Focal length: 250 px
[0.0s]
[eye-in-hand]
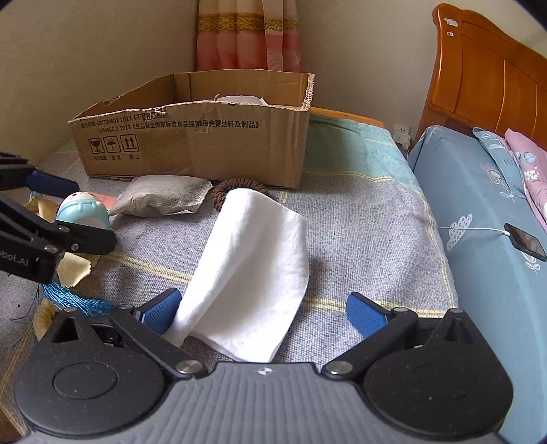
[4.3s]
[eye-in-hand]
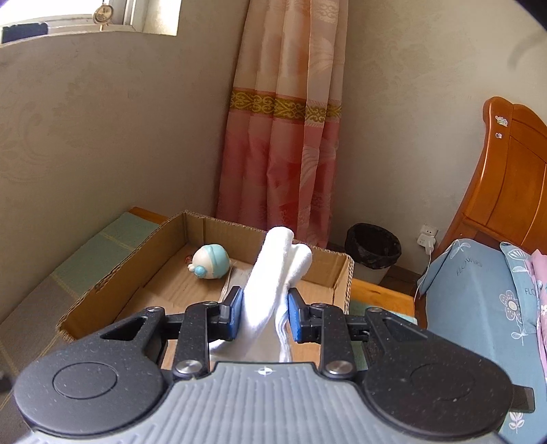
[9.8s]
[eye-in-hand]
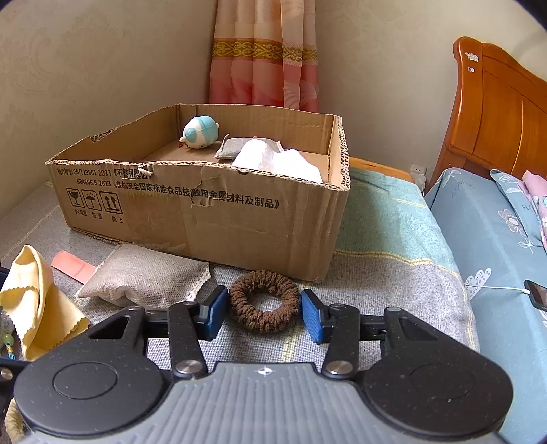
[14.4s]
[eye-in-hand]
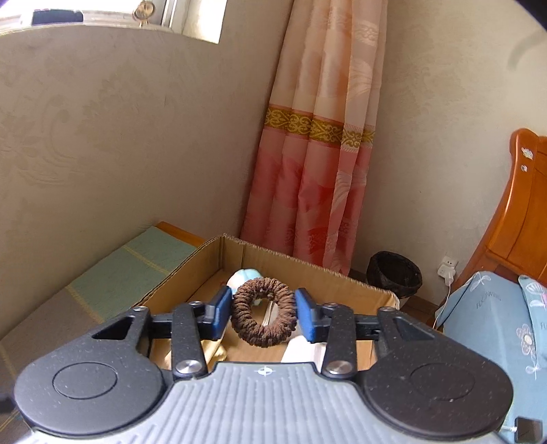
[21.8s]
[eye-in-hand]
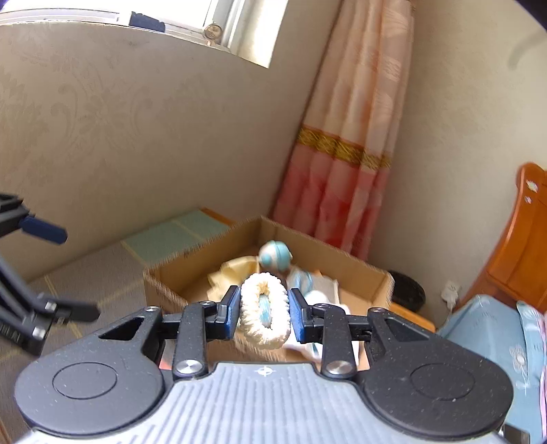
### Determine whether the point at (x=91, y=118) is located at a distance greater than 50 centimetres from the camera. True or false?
false

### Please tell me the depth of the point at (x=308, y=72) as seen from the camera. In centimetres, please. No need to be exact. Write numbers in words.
sixty-eight centimetres

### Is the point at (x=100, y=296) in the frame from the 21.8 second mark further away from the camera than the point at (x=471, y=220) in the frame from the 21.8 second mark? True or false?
false

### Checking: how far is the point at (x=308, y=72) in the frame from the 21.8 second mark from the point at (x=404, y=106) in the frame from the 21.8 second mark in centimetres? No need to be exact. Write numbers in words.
fifty-one centimetres

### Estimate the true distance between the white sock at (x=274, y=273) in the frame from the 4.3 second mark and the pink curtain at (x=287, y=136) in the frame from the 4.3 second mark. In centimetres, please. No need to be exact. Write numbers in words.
sixty-two centimetres

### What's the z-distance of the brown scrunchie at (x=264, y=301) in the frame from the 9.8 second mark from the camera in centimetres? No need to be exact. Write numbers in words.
sixteen centimetres

